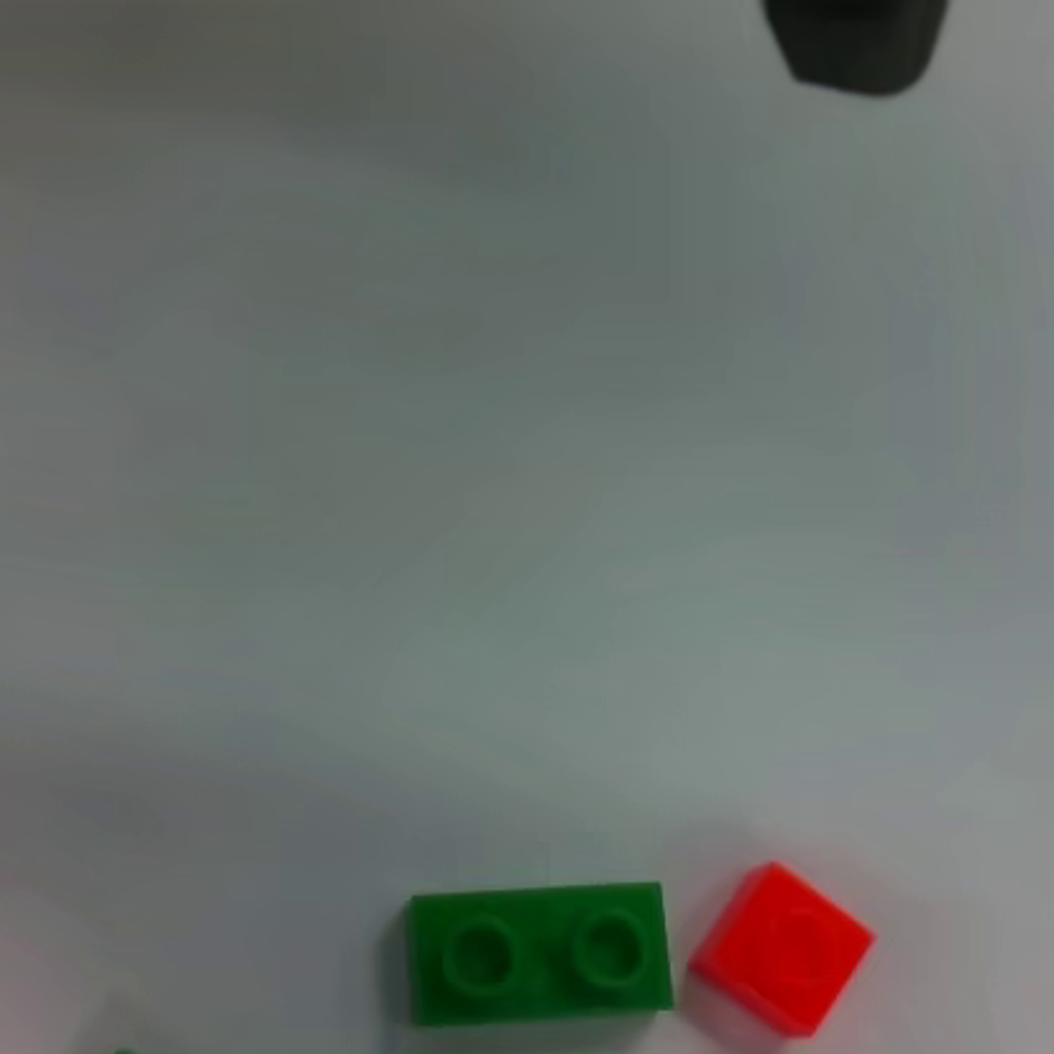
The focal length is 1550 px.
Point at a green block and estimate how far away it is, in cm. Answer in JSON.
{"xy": [538, 955], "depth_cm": 18.7}
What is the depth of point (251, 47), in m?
0.22
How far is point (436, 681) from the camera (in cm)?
20.4
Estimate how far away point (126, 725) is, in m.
0.20
